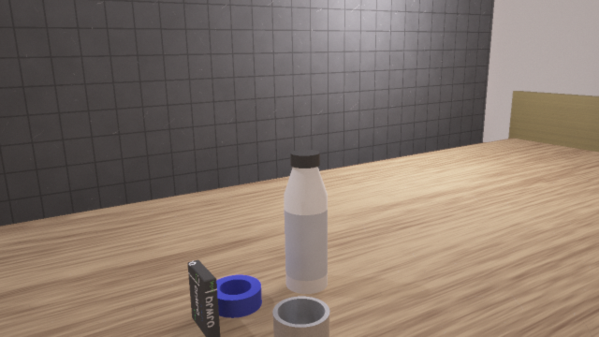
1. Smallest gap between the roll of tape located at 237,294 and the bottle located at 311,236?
~34 mm
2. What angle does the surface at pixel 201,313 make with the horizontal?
~90 deg
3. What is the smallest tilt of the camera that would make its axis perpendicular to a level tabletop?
~76 deg
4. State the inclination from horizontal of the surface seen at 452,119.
~90 deg
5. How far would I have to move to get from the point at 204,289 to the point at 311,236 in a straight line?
~124 mm
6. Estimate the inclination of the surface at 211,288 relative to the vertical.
~0 deg
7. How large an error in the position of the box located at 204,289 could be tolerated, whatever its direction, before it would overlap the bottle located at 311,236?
~95 mm
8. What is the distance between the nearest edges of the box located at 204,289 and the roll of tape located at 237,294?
~10 mm
